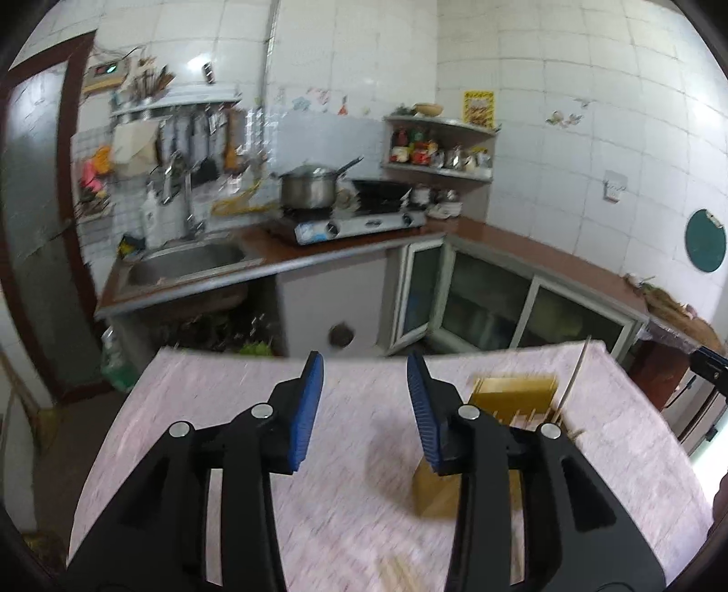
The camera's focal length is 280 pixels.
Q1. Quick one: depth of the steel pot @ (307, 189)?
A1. 103.8 centimetres

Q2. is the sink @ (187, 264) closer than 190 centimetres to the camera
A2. yep

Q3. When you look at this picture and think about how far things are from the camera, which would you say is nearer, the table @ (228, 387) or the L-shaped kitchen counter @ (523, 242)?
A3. the table

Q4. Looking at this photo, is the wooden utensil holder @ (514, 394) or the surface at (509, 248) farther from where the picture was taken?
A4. the surface at (509, 248)

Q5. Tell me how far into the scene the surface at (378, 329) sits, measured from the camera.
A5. 148.1 centimetres

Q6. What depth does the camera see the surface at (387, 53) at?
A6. 134.8 centimetres

